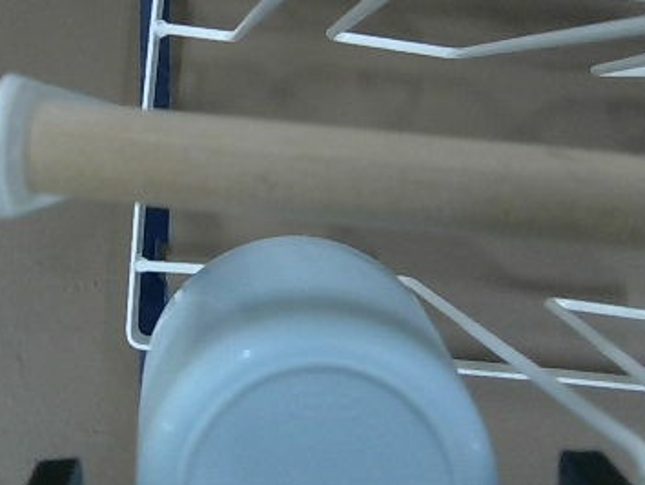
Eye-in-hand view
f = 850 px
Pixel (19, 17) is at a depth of 27.5 cm.
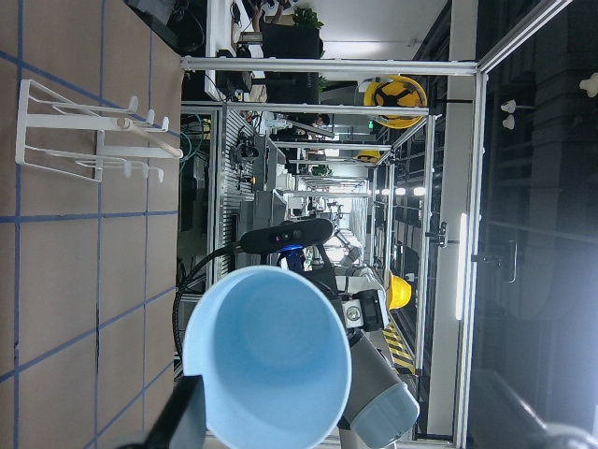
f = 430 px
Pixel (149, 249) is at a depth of 116.4 cm.
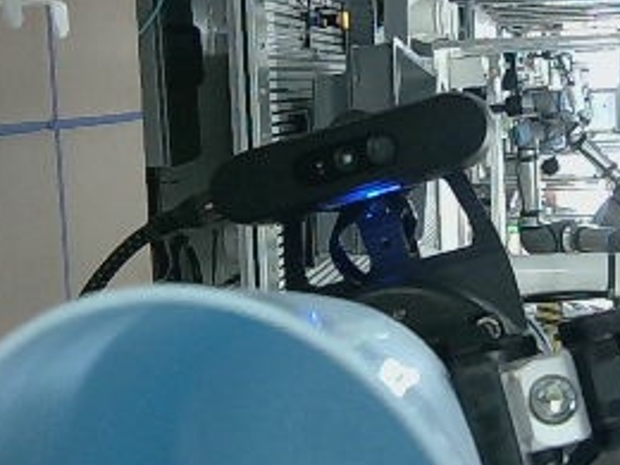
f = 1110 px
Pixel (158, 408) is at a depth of 19.1 cm.
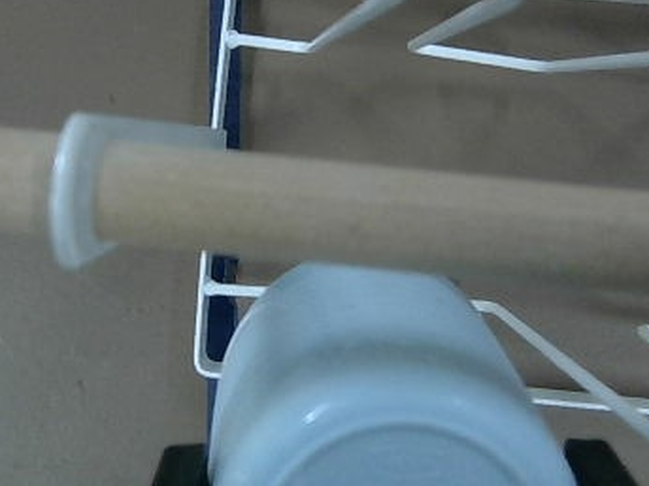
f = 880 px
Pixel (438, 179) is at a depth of 11.0 cm.
